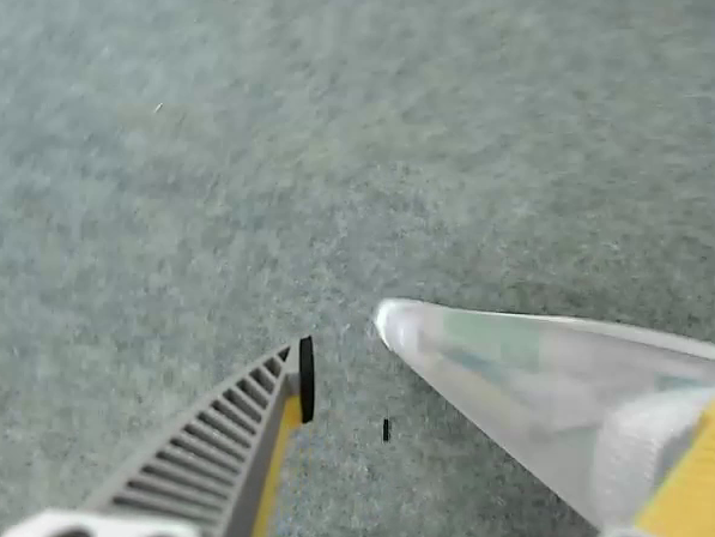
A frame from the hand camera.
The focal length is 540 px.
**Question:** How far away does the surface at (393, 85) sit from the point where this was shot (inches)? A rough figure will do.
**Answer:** approx. 14 in

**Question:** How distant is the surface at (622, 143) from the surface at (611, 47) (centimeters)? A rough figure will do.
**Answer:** approx. 7 cm

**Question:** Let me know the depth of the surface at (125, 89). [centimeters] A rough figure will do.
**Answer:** approx. 32 cm

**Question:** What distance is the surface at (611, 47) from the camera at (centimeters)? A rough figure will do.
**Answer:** approx. 38 cm

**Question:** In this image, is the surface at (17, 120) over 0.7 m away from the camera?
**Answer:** no

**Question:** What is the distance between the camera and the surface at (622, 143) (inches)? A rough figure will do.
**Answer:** approx. 15 in

